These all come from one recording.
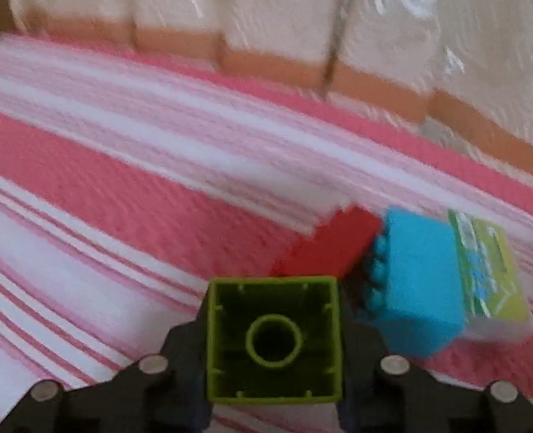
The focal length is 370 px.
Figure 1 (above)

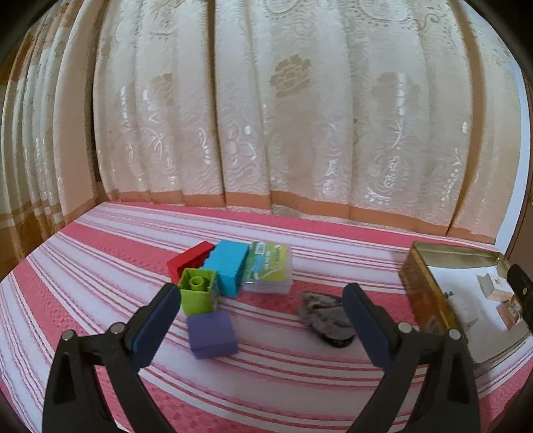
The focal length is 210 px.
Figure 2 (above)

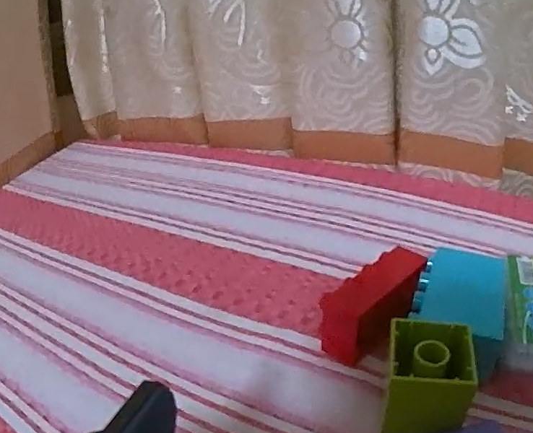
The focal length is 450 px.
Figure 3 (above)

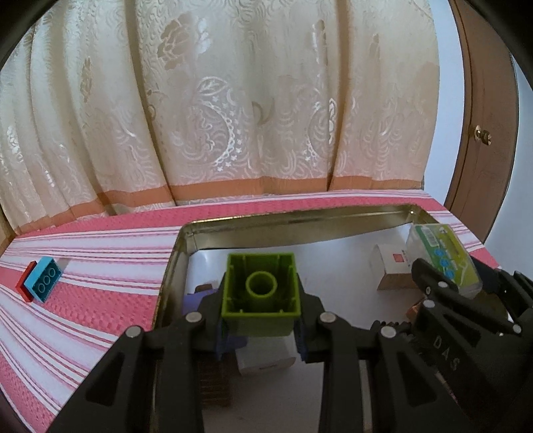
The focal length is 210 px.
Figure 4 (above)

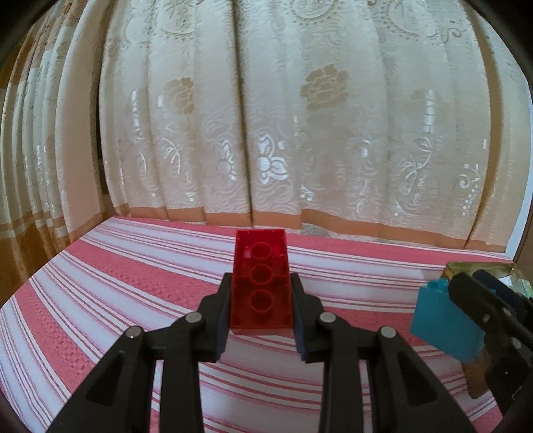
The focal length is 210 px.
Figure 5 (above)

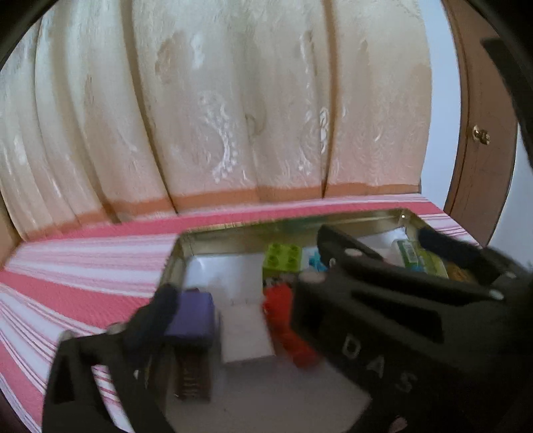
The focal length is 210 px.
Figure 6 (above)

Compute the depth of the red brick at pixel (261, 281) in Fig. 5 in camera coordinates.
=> 110 millimeters
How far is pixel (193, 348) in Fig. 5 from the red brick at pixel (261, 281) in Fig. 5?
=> 56 millimeters
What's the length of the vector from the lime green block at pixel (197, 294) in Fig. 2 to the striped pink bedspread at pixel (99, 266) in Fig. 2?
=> 199 millimeters
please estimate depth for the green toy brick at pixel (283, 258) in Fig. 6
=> 172 millimeters
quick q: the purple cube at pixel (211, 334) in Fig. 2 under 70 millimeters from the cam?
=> no
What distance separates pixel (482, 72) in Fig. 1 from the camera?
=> 263 millimeters
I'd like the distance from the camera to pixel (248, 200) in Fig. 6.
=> 351 millimeters
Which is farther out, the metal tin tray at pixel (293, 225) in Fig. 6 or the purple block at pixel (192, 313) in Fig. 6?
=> the metal tin tray
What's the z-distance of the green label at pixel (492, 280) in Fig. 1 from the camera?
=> 159 millimeters
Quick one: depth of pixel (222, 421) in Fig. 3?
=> 174 millimeters
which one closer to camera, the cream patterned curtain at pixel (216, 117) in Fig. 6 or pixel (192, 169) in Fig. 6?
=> the cream patterned curtain at pixel (216, 117) in Fig. 6
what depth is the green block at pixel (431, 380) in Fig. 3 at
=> 134 millimeters
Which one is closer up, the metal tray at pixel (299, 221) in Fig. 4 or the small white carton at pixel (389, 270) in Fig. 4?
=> the small white carton
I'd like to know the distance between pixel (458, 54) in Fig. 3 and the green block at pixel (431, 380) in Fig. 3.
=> 253 millimeters
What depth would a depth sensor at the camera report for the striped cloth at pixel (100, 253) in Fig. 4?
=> 230 millimeters
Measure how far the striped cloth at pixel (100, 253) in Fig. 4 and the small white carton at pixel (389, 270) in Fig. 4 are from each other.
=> 361 millimeters
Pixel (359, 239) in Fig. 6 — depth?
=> 235 millimeters
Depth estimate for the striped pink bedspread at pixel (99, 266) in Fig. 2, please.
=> 232 millimeters
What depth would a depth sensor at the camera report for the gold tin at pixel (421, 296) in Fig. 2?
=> 170 millimeters
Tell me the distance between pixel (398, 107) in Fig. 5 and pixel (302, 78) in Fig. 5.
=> 173 millimeters
